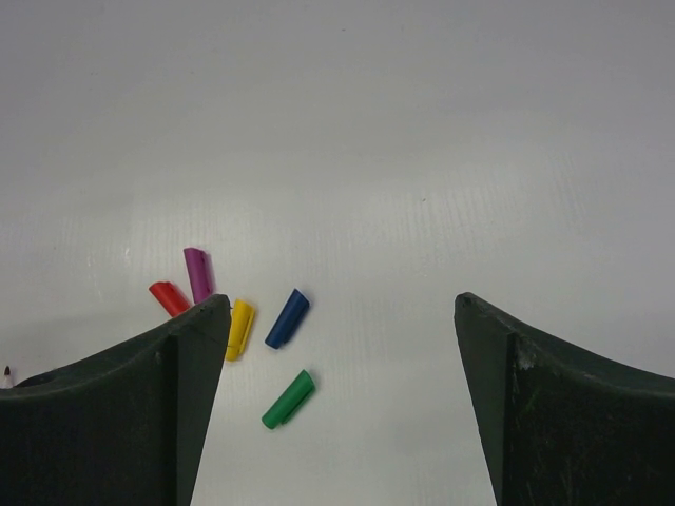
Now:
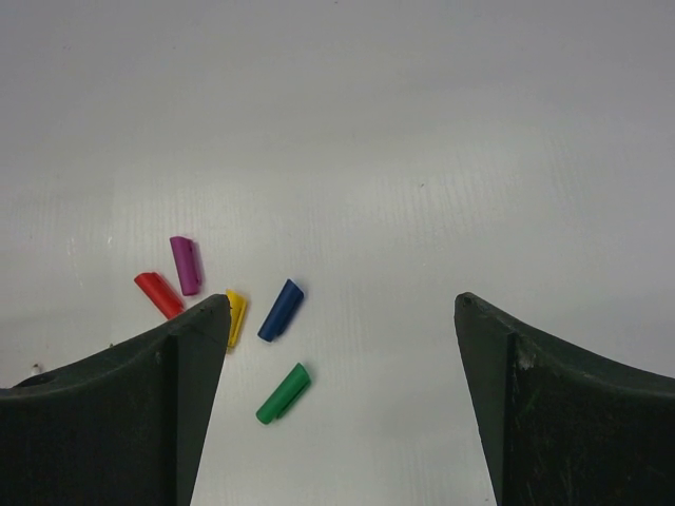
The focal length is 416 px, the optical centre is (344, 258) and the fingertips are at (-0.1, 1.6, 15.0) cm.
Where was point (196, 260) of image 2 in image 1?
[208, 270]
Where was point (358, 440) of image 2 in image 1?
[361, 446]
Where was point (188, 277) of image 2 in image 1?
[199, 287]
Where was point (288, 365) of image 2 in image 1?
[293, 372]
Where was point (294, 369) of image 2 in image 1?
[299, 376]
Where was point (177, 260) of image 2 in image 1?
[190, 271]
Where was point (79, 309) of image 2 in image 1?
[97, 317]
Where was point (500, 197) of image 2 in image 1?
[500, 212]
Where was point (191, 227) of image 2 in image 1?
[204, 239]
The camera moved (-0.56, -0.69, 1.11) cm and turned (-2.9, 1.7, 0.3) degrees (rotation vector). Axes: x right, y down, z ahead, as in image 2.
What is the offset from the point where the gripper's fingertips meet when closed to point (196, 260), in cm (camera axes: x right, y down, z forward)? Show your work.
Match in image 1: (208, 270)
Lens distortion: small
Without the rotation = (208, 270) rotated by (2.9, -1.7, -0.3) degrees = (194, 250)
Disparity in y = 250 - 260 = -10 px
Pixels from centre = 250 - 258 = -8 px
Depth = (focal length * move down - pixels from centre * move ahead) / disparity = (416 * (-0.69) - (-8) * 1.11) / (-10) = (-287.04 - (-8.88)) / (-10) = -278.16 / (-10) = 27.8 cm
Right of the camera = (x - centre x) * depth / focal length = (196 - 344) * 27.8 / 416 = -9.9 cm
Down from the camera = (y - centre y) * depth / focal length = (260 - 258) * 27.8 / 416 = 0.1 cm
From the fingertips = (right, down, depth) - fingertips = (-9.9, 0.1, 27.8) - (-0.1, 1.6, 15.0) = (-9.8, -1.5, 12.8) cm
Would the fingertips close on that exact spot? no
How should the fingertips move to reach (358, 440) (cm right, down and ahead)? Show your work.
Match in image 1: (361, 446)
Lens distortion: small
Without the rotation = (361, 446) rotated by (2.9, -1.7, -0.3) degrees = (349, 421)
Disparity in y = 421 - 440 = -19 px
Pixels from centre = 421 - 258 = 163 px
Depth = (focal length * move down - pixels from centre * move ahead) / disparity = (416 * (-0.69) - 163 * 1.11) / (-19) = (-287.04 - 180.93) / (-19) = -467.97 / (-19) = 24.6 cm
Right of the camera = (x - centre x) * depth / focal length = (358 - 344) * 24.6 / 416 = 0.8 cm
Down from the camera = (y - centre y) * depth / focal length = (440 - 258) * 24.6 / 416 = 10.8 cm
From the fingertips = (right, down, depth) - fingertips = (0.8, 10.8, 24.6) - (-0.1, 1.6, 15.0) = (0.9, 9.2, 9.6) cm
Would the fingertips close on that exact spot? no
